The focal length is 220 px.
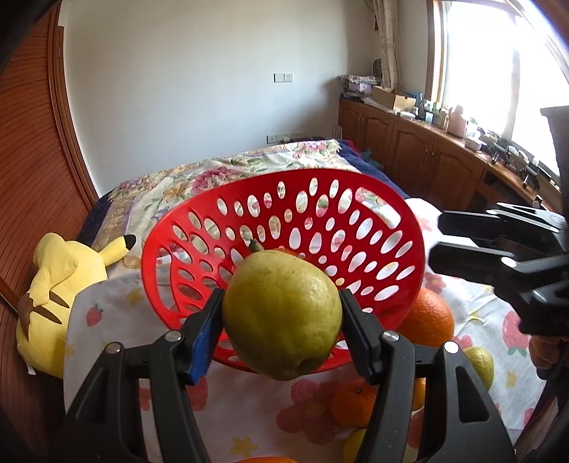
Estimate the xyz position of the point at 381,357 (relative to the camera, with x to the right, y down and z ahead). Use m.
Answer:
(0.037, 0.045, 0.066)

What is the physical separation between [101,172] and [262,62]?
5.865 ft

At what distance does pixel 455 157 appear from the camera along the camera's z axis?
932 mm

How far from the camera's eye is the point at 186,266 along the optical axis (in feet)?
0.637

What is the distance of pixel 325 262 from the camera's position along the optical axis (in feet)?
0.885

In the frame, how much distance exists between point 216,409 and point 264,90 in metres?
2.034

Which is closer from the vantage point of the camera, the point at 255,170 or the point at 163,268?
the point at 163,268

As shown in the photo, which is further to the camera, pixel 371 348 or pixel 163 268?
pixel 163 268

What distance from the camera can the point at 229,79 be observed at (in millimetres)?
1441

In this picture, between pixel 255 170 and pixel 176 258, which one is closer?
pixel 176 258

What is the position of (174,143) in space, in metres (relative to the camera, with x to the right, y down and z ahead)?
(-0.953, -0.815, 1.649)

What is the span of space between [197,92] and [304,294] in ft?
6.342

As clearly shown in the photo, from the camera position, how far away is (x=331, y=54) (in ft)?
4.842

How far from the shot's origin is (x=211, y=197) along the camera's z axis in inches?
9.68

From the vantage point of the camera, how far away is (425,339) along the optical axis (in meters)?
0.126

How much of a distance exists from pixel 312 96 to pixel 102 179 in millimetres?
2177

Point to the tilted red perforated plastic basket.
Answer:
[320, 199]

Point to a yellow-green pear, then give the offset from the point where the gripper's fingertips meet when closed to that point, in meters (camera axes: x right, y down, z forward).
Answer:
[283, 313], offset (0.001, -0.005, -0.050)

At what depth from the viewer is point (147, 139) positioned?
1519mm
